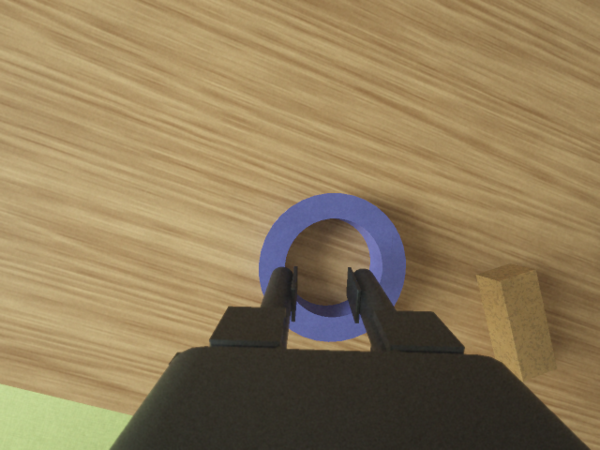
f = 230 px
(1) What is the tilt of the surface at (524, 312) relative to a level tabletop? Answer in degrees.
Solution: 0°
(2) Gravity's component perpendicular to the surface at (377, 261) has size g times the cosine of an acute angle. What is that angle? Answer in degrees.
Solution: 89°
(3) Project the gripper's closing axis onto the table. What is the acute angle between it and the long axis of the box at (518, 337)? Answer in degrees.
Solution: 74°
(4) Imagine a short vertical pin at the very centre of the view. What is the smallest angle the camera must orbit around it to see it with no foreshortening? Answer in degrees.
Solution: 84°
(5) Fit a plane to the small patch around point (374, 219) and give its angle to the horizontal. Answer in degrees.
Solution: 0°
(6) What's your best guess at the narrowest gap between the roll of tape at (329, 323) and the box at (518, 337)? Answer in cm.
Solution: 8.2 cm
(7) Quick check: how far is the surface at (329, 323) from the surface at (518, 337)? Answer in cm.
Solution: 16.2 cm
